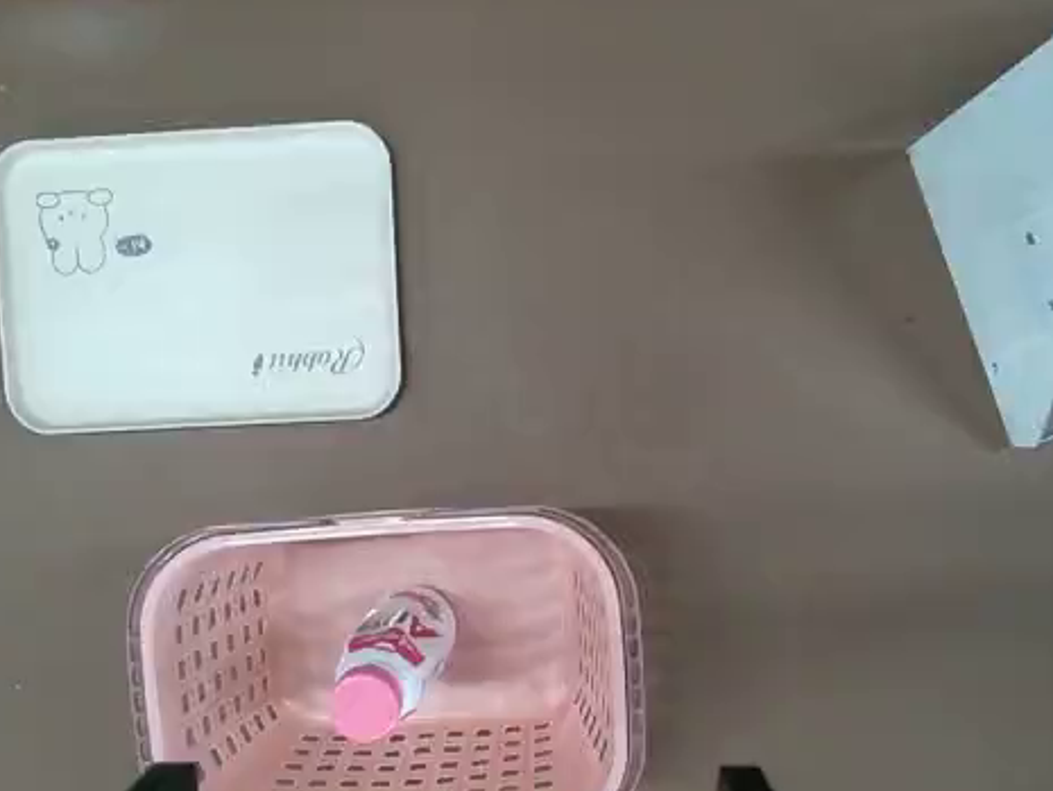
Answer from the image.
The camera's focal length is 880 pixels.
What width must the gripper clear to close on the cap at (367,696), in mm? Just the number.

37

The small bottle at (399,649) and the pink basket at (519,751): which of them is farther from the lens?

pink basket

